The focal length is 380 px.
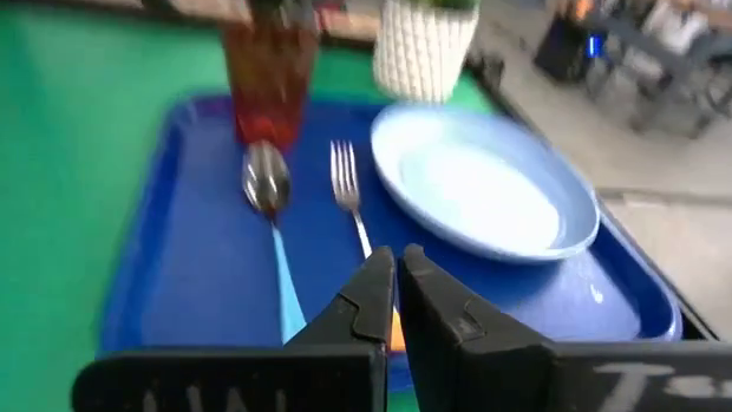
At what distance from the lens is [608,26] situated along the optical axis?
3287 millimetres

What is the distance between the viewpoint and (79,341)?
227 millimetres

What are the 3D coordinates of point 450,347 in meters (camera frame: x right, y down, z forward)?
(0.013, 0.022, 0.061)

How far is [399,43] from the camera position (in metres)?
0.519

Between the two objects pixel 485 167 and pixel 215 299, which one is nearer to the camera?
pixel 215 299

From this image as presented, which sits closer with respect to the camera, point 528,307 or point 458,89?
point 528,307

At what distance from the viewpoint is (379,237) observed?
338 millimetres

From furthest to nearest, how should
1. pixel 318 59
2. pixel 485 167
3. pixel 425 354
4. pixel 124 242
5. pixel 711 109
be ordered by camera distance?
pixel 711 109, pixel 318 59, pixel 485 167, pixel 124 242, pixel 425 354

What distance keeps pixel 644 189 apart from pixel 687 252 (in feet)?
1.698

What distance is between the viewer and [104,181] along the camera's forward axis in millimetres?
319

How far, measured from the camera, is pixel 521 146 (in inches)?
17.52

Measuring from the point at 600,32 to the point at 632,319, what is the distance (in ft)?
12.309

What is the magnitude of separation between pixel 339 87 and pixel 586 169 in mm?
2415

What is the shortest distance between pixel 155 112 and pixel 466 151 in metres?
0.349

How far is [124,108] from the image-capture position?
0.396 meters

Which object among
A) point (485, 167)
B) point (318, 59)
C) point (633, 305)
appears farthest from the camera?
point (318, 59)

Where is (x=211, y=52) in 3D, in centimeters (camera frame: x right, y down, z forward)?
(-21.3, -21.2, 52.7)

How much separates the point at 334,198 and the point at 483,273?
0.149m

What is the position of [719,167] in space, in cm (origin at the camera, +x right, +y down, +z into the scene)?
(270.7, -29.8, 290.5)

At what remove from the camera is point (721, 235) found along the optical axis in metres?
2.227

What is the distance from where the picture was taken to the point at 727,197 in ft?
8.444

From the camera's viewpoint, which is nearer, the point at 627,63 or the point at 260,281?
the point at 260,281

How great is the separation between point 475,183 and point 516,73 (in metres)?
3.469
